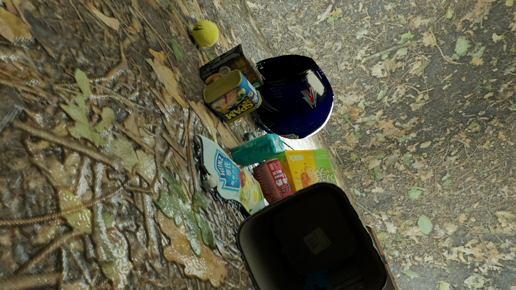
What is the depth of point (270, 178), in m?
0.823
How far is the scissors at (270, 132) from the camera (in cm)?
111.6
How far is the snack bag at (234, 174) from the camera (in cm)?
66.8
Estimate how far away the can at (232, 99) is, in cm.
80.5
